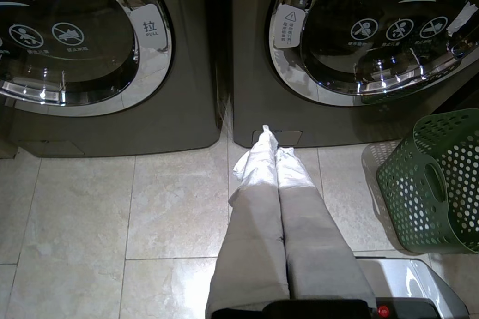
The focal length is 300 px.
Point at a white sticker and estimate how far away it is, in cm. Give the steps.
Position in the image: (290, 15)
Edges: (274, 25), (301, 27)
Apparent span = sqrt((301 - 274)**2 + (27 - 25)**2) = 27 px
Actual span ~ 5.4 cm
Distance = focal length * actual span / apparent span = 300 * 5.4 / 27 = 60.0 cm
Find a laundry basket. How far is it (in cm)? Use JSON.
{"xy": [462, 201], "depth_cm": 99.9}
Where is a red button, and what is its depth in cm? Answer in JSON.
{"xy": [382, 309], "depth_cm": 71.3}
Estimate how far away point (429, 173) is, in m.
0.786
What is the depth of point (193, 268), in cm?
98.6
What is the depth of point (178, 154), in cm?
112.7
